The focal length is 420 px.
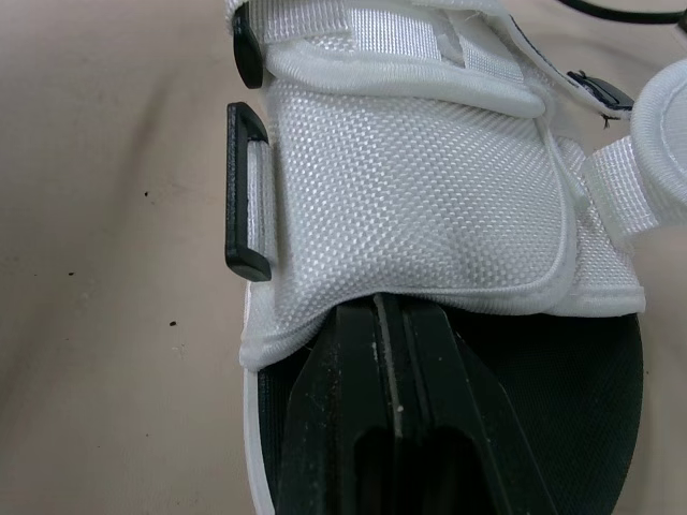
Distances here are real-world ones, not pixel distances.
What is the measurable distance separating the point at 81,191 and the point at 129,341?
61mm

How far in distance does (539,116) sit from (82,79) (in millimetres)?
176

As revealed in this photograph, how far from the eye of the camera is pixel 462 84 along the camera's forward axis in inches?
3.77

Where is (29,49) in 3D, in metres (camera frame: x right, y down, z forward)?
(-0.136, -0.090, 0.179)

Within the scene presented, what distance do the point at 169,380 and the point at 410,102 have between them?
0.091 m

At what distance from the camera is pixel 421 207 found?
81 mm

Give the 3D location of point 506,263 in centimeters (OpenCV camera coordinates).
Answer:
(3.2, 0.1, 8.2)

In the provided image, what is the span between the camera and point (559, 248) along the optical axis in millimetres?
92

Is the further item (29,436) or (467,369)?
(29,436)

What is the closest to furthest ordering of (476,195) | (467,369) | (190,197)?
(467,369) < (476,195) < (190,197)

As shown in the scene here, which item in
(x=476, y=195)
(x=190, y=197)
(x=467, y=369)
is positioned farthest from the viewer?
(x=190, y=197)

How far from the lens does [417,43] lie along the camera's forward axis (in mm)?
95

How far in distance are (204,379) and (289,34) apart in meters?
0.087

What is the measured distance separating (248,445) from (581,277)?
0.086m

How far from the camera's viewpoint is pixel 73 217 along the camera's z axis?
134 millimetres

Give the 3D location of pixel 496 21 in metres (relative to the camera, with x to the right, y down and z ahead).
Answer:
(0.039, -0.062, 0.107)

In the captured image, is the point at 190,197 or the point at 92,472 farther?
the point at 190,197

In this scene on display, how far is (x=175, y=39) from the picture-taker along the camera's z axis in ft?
0.636

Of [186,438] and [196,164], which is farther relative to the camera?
[196,164]

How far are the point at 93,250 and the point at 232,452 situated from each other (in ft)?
0.247

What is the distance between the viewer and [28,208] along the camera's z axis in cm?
13.4

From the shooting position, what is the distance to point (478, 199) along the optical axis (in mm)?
86

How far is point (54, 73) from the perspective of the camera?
17.2 centimetres
